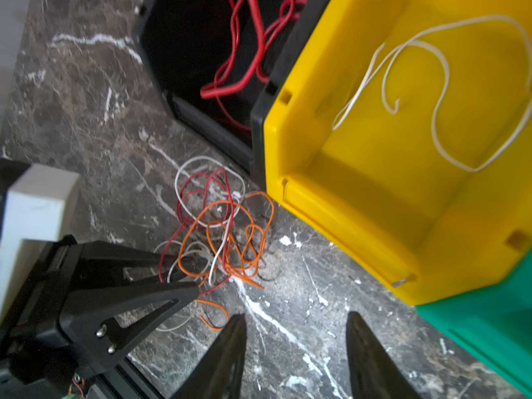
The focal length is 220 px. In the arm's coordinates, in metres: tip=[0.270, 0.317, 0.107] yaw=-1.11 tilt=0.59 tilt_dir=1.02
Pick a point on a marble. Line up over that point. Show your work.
Marble: at (88, 122)
Spot straight below the gripper: (334, 267)
Gap right in the picture ≈ -0.313 m
Gap up in the picture ≈ 0.144 m
Picture right, in the arm's axes = (cos(yaw), sin(yaw)) = (cos(-1.11), sin(-1.11)) = (0.445, -0.896)
Picture up, in the arm's axes = (-sin(yaw), cos(yaw)) = (0.896, 0.445)
Move = gap right × picture right + gap up × picture up = -0.313 × (0.445, -0.896) + 0.144 × (0.896, 0.445) = (-0.010, 0.345) m
Target = tip + move = (0.270, 0.317) + (-0.010, 0.345) = (0.260, 0.662) m
Distance to move = √((-0.010)² + 0.345²) = 0.345 m
Lined up already (within 0.02 m)? 0.345 ≥ 0.02, so no
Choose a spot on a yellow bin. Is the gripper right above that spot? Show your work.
Yellow bin: at (396, 182)
Spot straight below the gripper: (334, 267)
Gap right in the picture ≈ 0.048 m
Gap up in the picture ≈ 0.065 m
Picture right, in the arm's axes = (cos(yaw), sin(yaw)) = (cos(-1.11), sin(-1.11)) = (0.445, -0.896)
Picture up, in the arm's axes = (-sin(yaw), cos(yaw)) = (0.896, 0.445)
Move = gap right × picture right + gap up × picture up = 0.048 × (0.445, -0.896) + 0.065 × (0.896, 0.445) = (0.080, -0.014) m
Target = tip + move = (0.270, 0.317) + (0.080, -0.014) = (0.350, 0.303) m
Distance to move = √(0.080² + (-0.014)²) = 0.081 m
Lined up (within 0.02 m)? 0.081 ≥ 0.02, so no
